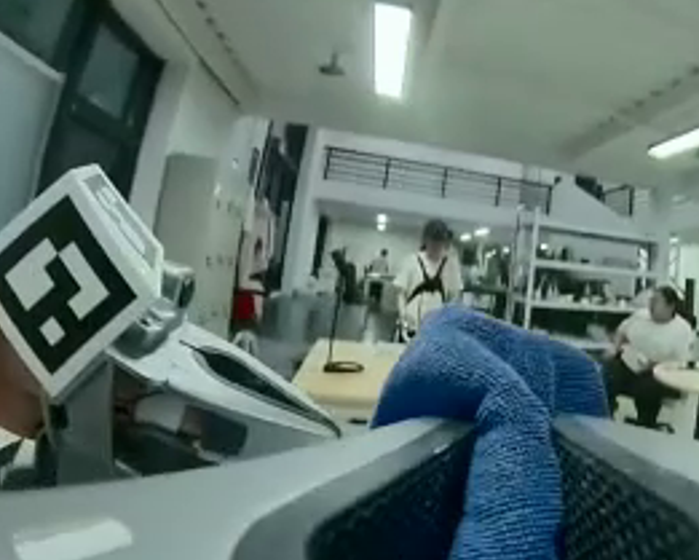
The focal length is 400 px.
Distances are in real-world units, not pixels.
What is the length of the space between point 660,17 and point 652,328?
2053 mm

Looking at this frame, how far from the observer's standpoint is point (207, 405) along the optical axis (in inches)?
8.48

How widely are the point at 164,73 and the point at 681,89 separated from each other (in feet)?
13.115

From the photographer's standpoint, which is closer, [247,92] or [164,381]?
[164,381]

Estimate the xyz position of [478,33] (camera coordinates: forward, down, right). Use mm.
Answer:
(2287, -1636, 741)

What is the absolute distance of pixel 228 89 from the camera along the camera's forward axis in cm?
378.9

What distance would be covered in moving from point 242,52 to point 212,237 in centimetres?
161.2

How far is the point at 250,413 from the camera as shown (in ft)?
0.728

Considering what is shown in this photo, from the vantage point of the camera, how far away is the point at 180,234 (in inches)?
122.82

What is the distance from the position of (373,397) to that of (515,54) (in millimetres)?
2426

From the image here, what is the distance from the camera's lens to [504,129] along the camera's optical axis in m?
3.719

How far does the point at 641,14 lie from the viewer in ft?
5.013

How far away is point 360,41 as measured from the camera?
2.814m

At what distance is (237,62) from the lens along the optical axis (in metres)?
3.653

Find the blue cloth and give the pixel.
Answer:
[491,537]

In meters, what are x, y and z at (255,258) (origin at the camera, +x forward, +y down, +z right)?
(4.738, -0.223, -1.034)

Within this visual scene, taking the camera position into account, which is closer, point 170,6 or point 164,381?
point 164,381
